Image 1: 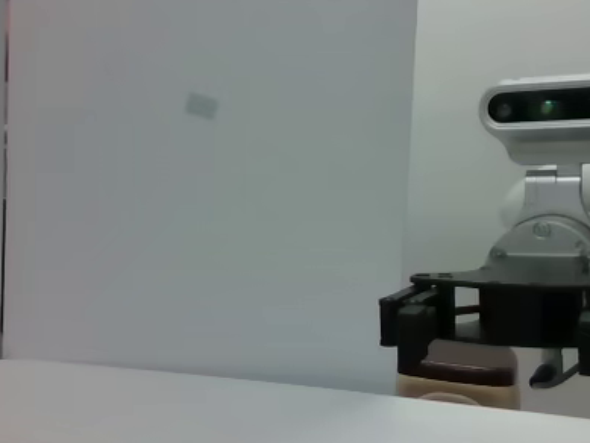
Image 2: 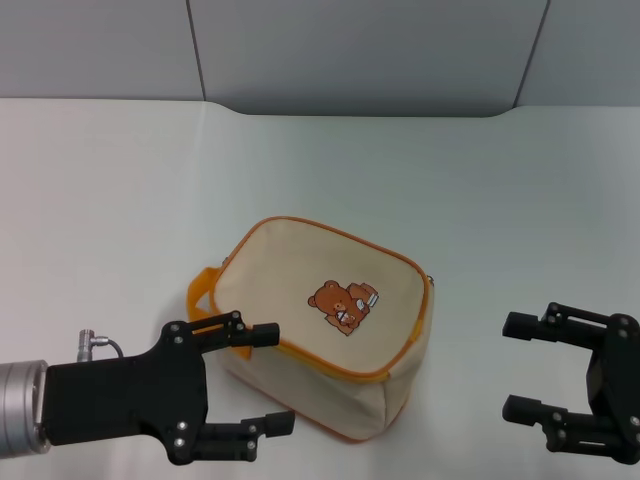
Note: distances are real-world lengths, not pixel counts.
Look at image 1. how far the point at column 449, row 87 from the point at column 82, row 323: about 126.2 centimetres
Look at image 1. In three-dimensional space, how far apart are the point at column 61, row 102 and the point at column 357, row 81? about 28.6 centimetres
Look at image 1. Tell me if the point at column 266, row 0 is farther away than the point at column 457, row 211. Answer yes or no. no
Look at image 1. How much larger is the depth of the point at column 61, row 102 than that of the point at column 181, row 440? about 18.4 centimetres
